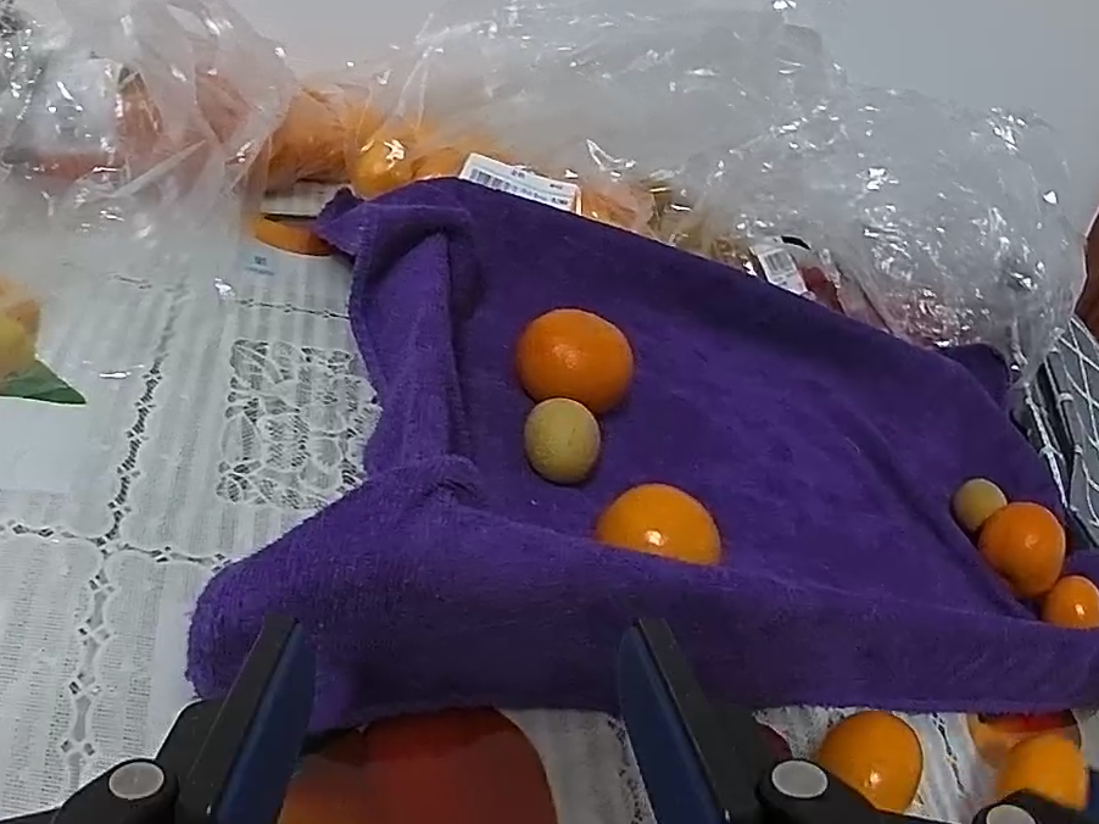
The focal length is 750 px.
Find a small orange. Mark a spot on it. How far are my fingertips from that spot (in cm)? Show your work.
Where the fingertips would meet: at (466, 638), depth ≈ 13.1 cm
Small orange: at (576, 355), depth ≈ 24.6 cm
Ahead = object depth - fingertip depth = 24.6 - 13.1 = 11.5 cm
Right of the fingertips ≈ 3.7 cm
Down from the fingertips ≈ -6.4 cm
Straight-line distance = √(ahead² + right² + down²) = √(11.5² + 3.7² + (-6.4)²) = 13.7 cm
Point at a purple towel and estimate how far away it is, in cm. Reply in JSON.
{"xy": [462, 580], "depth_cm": 15.2}
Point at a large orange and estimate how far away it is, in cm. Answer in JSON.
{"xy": [1024, 543], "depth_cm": 24.7}
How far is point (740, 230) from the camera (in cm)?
37.7
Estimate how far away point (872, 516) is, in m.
0.28
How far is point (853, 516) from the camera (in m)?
0.27
